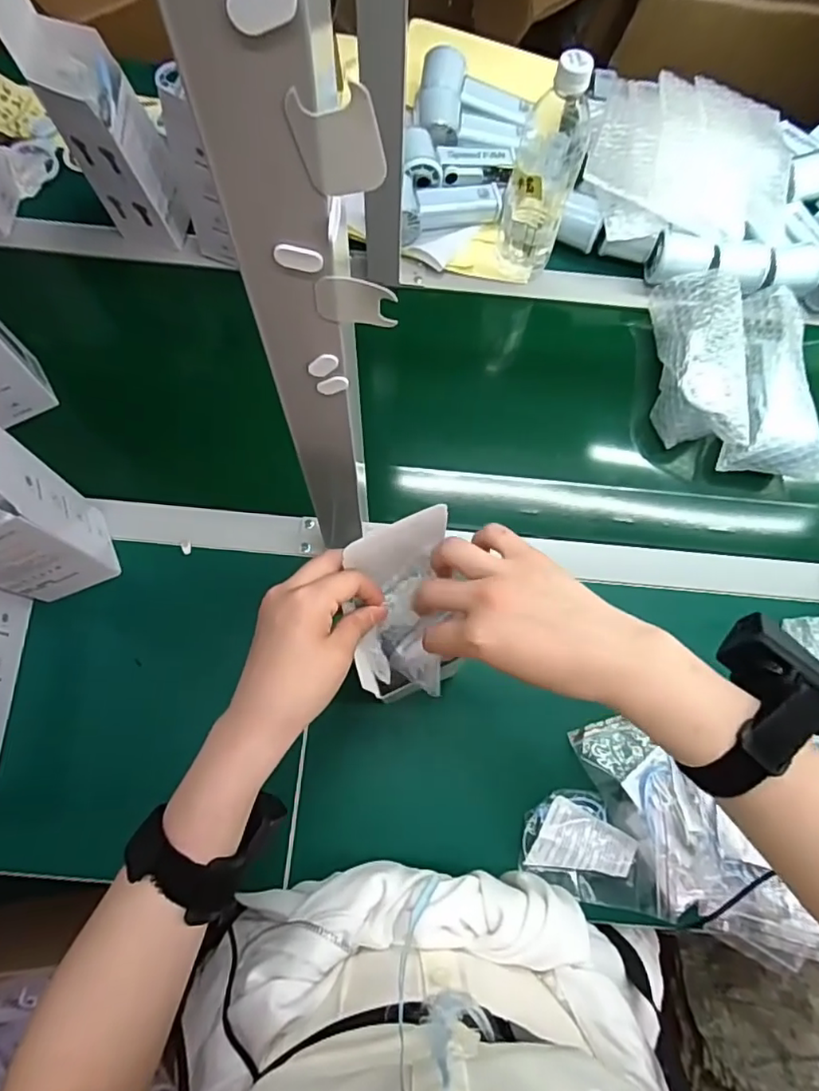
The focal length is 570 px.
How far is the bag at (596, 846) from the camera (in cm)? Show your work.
Opposite edges: (525, 822), (656, 901)
Real span ≈ 13.2 cm
Apparent span = √((656 - 525)² + (901 - 822)²) = 153 px
Distance from the camera = focal length × real span / apparent span = 570 × 13.2 / 153 = 49.2 cm
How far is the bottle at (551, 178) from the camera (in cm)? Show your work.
Opposite edges: (585, 51), (514, 265)
Real span ≈ 23.8 cm
Apparent span = √((585 - 514)² + (265 - 51)²) = 225 px
Distance from the camera = focal length × real span / apparent span = 570 × 23.8 / 225 = 60.3 cm
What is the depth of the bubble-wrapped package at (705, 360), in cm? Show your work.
Opposite edges: (694, 273), (698, 439)
Real span ≈ 18.1 cm
Apparent span = √((698 - 694)² + (439 - 273)²) = 166 px
Distance from the camera = focal length × real span / apparent span = 570 × 18.1 / 166 = 62.2 cm
